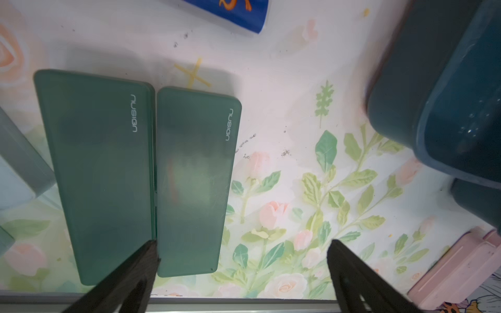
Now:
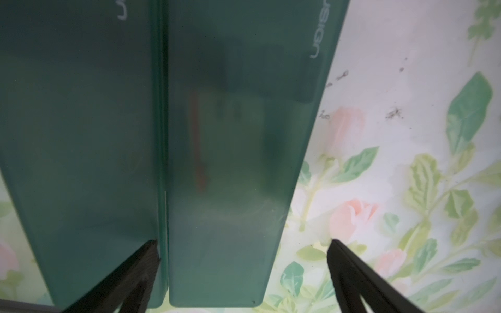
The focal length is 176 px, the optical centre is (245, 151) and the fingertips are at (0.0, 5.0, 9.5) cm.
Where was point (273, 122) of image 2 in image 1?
[212, 167]
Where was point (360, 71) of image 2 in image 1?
[262, 134]
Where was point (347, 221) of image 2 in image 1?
[270, 214]
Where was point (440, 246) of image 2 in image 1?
[332, 226]
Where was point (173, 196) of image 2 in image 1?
[159, 209]
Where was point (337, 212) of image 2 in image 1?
[263, 209]
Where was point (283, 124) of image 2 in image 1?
[217, 168]
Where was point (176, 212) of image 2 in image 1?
[161, 218]
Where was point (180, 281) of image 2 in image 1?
[165, 261]
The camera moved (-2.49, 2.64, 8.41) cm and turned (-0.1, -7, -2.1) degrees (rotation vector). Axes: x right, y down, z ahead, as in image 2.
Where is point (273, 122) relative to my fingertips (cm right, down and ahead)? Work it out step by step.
Same point in image 1: (212, 167)
Lens distortion: small, but non-square pixels can throw off triangulation
Depth by eye ≈ 8.4 cm
Right of the camera = (x - centre x) · depth / focal length = (273 - 245) · 8.4 / 176 = 1.3 cm
Down from the camera = (y - centre y) · depth / focal length = (122 - 151) · 8.4 / 176 = -1.4 cm
Offset = (right, down, depth) - fingertips = (1.3, -1.4, 8.4) - (0.0, 5.0, 9.5) = (1.3, -6.4, -1.1) cm
Between the fingers? no
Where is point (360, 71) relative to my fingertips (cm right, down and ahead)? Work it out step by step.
Same point in image 1: (262, 134)
Lens distortion: small
Corrected for the turn = (262, 134) rotated by (0.1, 7, 2.1) degrees = (285, 134)
Parallax in x = 285 - 360 = -75 px
Pixels from centre = 285 - 245 = 40 px
Depth = (focal length · move right - pixels from centre · move ahead) / parallax = (176 · (-2.49) - 40 · 8.41) / (-75) = (-438.24 - 336.4) / (-75) = -774.64 / (-75) = 10.3 cm
Right of the camera ≈ 6.8 cm
Down from the camera ≈ -4.4 cm
Offset = (right, down, depth) - fingertips = (6.8, -4.4, 10.3) - (0.0, 5.0, 9.5) = (6.8, -9.4, 0.8) cm
Between the fingers? no
